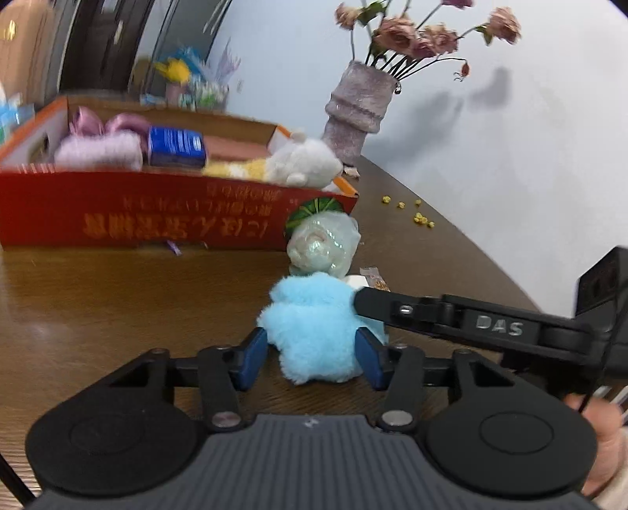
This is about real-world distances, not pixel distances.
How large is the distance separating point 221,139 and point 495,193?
0.572 m

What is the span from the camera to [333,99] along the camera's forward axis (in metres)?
0.592

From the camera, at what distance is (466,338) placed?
118 mm

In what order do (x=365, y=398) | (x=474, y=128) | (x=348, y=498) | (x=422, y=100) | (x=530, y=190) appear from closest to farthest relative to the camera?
(x=348, y=498)
(x=365, y=398)
(x=530, y=190)
(x=474, y=128)
(x=422, y=100)

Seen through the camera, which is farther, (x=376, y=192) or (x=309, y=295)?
(x=376, y=192)

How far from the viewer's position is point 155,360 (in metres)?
0.084

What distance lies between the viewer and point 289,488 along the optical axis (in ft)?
0.129

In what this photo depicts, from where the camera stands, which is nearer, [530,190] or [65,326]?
[65,326]

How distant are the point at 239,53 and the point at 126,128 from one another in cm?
191.0

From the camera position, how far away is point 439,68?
24.19 inches

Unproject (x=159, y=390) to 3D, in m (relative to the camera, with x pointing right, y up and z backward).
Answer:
(-0.041, -0.035, -0.066)

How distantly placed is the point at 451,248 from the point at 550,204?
0.864 feet

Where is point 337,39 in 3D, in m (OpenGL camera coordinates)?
(0.099, 0.894, -0.926)

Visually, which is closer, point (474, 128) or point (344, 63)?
point (474, 128)

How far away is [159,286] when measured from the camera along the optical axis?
186mm

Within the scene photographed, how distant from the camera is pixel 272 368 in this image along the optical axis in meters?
0.174

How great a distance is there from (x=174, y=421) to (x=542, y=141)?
2.357 ft

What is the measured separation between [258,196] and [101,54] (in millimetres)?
4694

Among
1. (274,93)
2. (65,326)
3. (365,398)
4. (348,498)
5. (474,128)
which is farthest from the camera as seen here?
(274,93)

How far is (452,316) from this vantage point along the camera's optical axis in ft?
0.410

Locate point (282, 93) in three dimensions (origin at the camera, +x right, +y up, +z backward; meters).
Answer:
(-0.145, 0.805, -1.237)

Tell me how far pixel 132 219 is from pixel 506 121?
718mm

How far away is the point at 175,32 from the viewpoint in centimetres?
187.1
